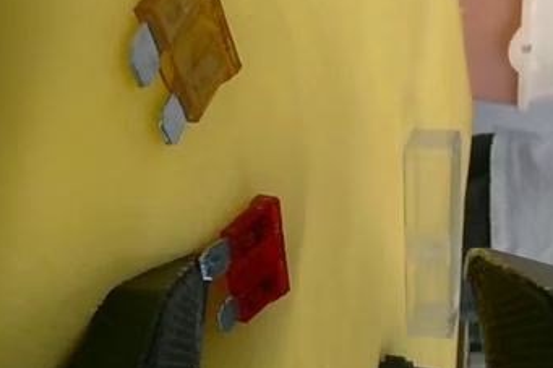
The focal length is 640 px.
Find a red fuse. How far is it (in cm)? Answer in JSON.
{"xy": [250, 250], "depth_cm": 10.6}
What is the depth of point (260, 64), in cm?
11.5
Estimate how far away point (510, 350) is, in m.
0.082
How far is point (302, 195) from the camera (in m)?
0.137
